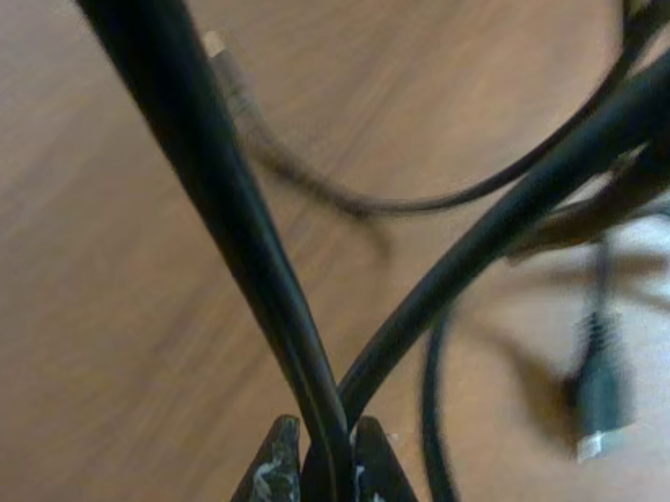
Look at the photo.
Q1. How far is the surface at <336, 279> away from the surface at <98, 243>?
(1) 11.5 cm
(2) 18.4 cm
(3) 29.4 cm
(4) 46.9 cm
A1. 1

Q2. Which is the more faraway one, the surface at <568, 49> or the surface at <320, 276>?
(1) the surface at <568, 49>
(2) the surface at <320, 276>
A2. 1

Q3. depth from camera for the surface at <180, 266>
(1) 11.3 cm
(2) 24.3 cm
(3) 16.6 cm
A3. 2

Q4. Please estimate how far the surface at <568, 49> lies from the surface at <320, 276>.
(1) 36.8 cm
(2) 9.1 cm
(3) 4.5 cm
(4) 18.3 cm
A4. 4

